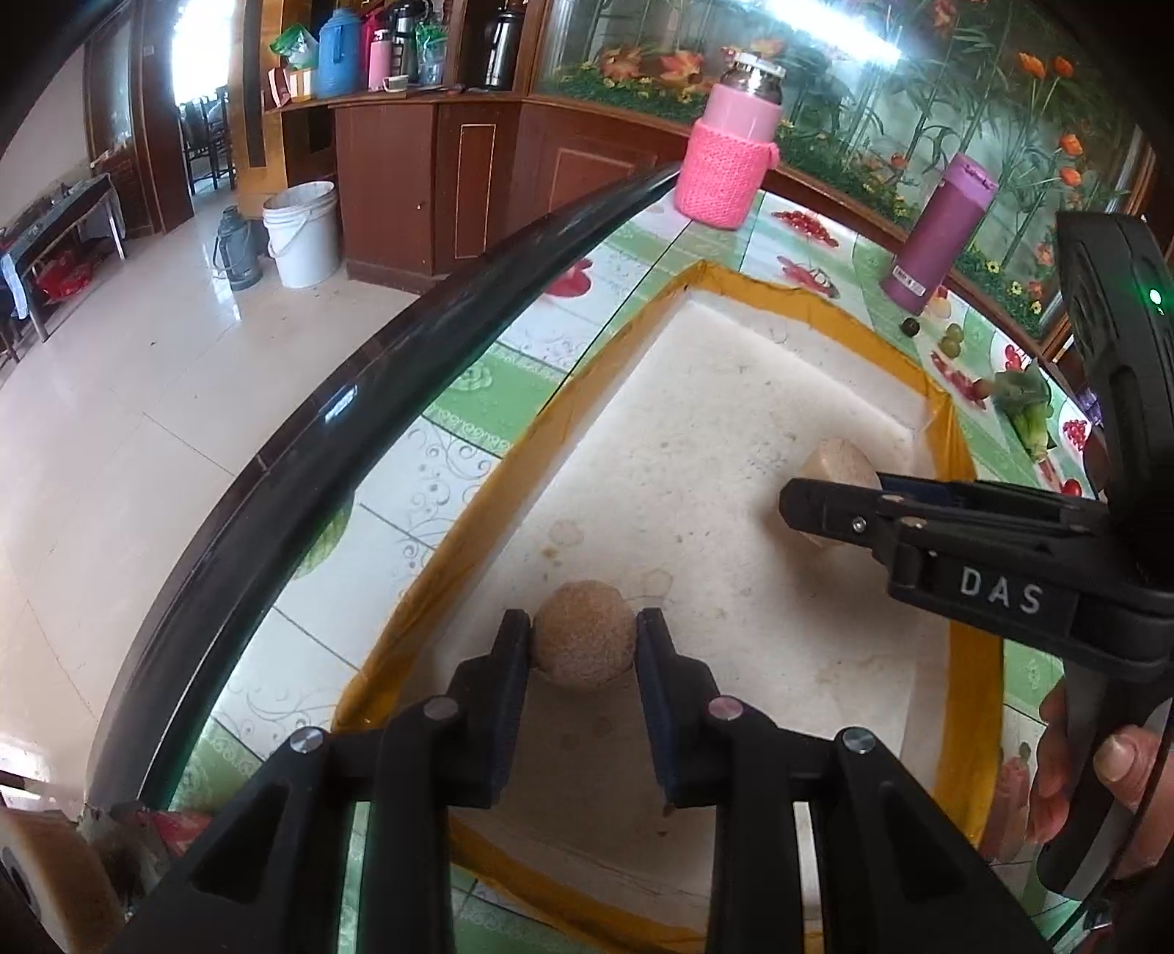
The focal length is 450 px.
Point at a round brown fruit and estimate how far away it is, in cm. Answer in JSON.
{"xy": [582, 644], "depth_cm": 11.2}
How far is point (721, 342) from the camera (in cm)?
23.9
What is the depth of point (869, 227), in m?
0.839
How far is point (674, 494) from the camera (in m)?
0.175
